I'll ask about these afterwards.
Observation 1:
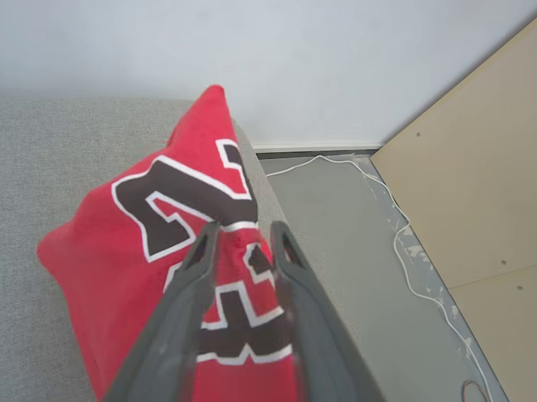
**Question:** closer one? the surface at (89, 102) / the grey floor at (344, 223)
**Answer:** Closer: the surface at (89, 102)

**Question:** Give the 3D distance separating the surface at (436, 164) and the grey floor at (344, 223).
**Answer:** ~372 mm

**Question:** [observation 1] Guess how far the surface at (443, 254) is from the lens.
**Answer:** The camera is 922 mm from the surface at (443, 254).

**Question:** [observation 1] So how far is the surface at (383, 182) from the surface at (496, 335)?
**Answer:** My estimate is 565 mm.

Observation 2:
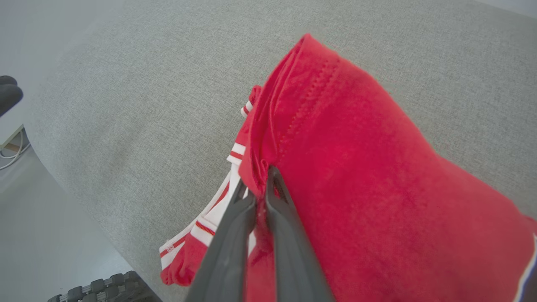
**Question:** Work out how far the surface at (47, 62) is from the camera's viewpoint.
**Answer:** Roughly 314 mm.

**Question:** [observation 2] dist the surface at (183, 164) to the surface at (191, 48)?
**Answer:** Around 144 mm.

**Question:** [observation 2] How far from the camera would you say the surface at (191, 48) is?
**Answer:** The surface at (191, 48) sits about 242 mm away.

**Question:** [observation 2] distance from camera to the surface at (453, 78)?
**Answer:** Maybe 175 mm.

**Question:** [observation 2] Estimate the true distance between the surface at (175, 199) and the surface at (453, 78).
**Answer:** It's about 270 mm.

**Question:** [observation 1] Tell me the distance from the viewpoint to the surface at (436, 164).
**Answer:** The camera is 913 mm from the surface at (436, 164).

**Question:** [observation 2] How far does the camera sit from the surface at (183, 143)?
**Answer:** 198 mm, roughly.

